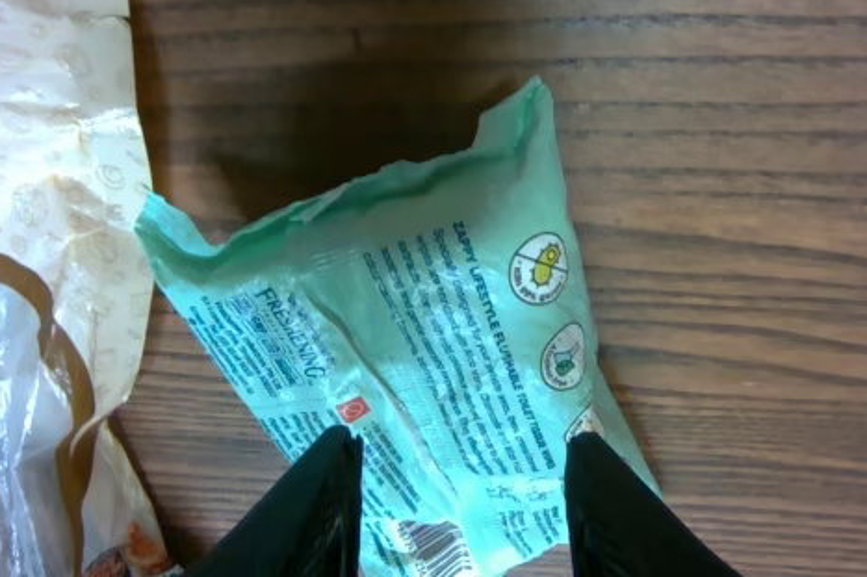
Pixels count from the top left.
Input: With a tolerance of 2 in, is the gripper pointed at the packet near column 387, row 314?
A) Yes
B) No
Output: A
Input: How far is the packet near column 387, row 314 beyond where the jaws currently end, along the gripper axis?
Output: 20 mm
